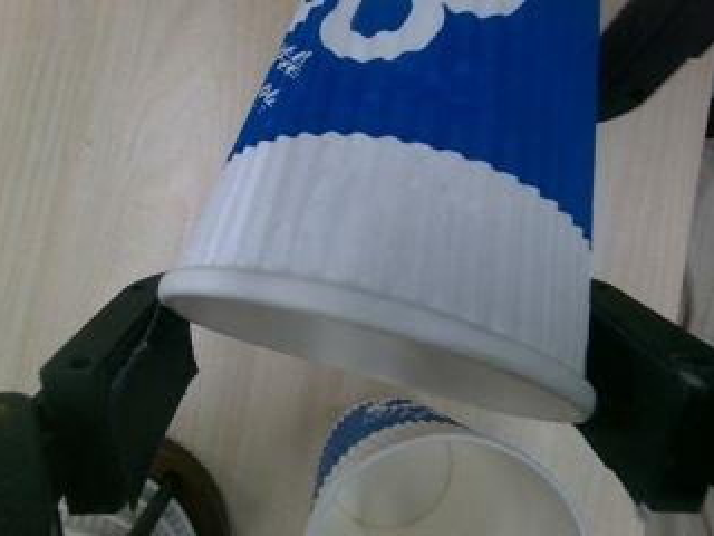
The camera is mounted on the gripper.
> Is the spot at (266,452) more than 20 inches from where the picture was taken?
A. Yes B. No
B
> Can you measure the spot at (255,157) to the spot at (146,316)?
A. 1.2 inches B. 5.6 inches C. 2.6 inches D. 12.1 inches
A
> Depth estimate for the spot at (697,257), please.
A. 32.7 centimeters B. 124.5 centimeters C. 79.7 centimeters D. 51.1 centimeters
A
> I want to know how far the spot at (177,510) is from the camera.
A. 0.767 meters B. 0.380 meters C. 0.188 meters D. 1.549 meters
C
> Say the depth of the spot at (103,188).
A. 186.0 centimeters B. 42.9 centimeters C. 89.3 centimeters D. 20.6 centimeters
D
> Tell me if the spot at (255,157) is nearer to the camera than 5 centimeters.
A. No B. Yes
A
